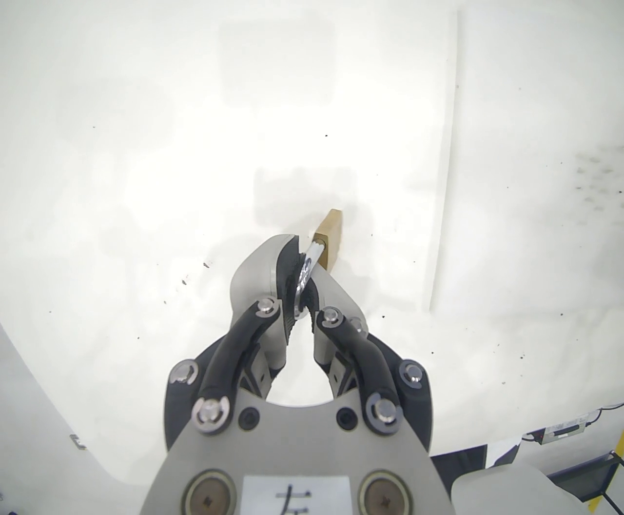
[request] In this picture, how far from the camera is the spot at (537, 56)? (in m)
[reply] 0.125 m
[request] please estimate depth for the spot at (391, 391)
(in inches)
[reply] 2.6 in
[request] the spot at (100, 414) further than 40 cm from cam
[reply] no
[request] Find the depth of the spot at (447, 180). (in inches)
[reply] 5.9 in
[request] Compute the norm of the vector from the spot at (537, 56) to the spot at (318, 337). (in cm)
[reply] 21.1 cm
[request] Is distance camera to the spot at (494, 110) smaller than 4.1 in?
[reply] no
